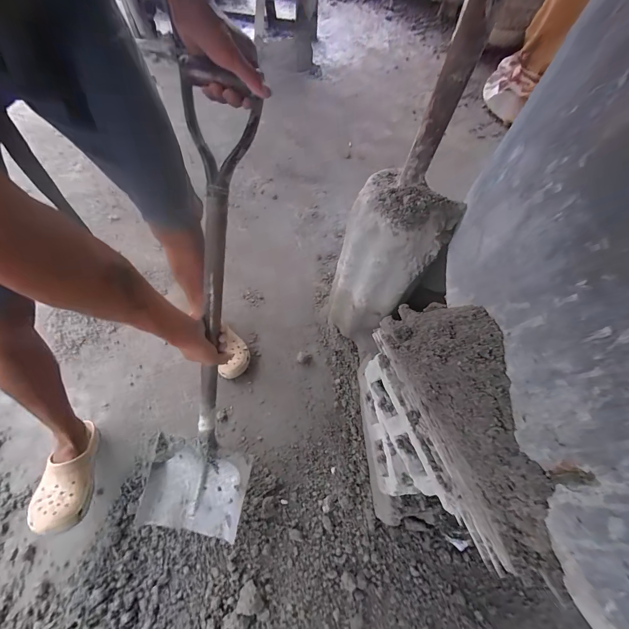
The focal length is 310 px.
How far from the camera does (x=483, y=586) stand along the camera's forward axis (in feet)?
2.614

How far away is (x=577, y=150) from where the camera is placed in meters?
0.293

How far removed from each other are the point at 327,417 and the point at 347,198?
1.033 m

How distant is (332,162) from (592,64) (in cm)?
144.7

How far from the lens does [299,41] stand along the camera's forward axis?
6.103 ft

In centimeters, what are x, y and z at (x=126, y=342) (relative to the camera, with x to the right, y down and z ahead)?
(-62.5, 9.2, 101.3)

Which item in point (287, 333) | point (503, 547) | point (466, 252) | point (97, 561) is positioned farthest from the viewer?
point (287, 333)

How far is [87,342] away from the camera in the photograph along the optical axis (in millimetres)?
1016

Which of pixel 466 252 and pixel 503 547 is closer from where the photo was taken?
pixel 503 547

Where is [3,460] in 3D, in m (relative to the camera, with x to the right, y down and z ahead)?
(-0.854, 0.403, 0.839)

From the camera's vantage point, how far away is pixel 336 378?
39.34 inches

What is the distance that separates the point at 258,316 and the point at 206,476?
533 mm

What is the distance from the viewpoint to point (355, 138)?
1735 millimetres

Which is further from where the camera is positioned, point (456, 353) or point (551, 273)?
point (456, 353)

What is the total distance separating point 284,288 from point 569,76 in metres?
0.954

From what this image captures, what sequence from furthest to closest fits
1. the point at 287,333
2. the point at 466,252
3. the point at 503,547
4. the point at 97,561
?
the point at 287,333 → the point at 97,561 → the point at 466,252 → the point at 503,547

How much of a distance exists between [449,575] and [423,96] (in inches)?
98.66

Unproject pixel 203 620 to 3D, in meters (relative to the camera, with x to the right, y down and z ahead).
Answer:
(-0.258, 0.712, 0.710)

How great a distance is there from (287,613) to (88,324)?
1028 mm

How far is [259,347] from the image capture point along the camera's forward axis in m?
1.035

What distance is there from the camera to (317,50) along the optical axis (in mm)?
2190

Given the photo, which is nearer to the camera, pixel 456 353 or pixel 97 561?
pixel 456 353

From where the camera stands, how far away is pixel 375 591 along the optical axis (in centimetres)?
77.4
